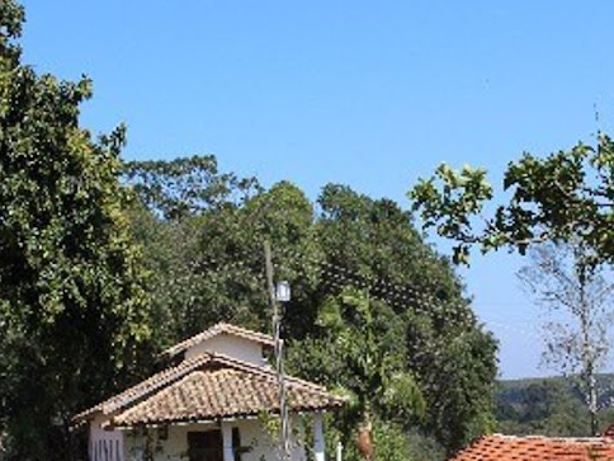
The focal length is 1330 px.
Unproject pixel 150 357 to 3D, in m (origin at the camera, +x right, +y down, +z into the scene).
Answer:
(-4.47, 3.63, 38.14)

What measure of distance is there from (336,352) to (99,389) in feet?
24.4

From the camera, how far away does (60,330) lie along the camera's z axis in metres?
27.2

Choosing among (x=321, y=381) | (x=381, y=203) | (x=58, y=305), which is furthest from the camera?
(x=381, y=203)

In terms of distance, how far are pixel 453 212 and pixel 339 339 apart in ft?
79.1

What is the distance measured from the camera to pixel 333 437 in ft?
124

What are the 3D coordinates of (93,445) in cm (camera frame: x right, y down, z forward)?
(-619, 622, 3860)

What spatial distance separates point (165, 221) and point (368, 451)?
18.2 meters

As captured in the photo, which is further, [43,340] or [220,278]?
[220,278]

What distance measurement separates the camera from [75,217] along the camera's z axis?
83.0 feet

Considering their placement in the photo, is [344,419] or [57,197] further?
[344,419]

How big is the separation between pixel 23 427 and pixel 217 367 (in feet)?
21.1

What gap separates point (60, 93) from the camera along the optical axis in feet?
83.2

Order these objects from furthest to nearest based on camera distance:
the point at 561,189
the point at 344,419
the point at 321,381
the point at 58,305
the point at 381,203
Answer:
the point at 381,203 → the point at 321,381 → the point at 344,419 → the point at 58,305 → the point at 561,189

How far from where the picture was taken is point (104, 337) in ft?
89.6

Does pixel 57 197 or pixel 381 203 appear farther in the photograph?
pixel 381 203

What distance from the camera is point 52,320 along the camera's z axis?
25318 millimetres

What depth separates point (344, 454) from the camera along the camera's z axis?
3808 centimetres

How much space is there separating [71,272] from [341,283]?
2236 cm

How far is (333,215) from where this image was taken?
5197 cm

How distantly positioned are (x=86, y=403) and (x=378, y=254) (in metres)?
13.5

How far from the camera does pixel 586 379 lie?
159ft

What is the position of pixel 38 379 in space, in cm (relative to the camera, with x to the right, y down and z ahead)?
(-754, 418, 3762)
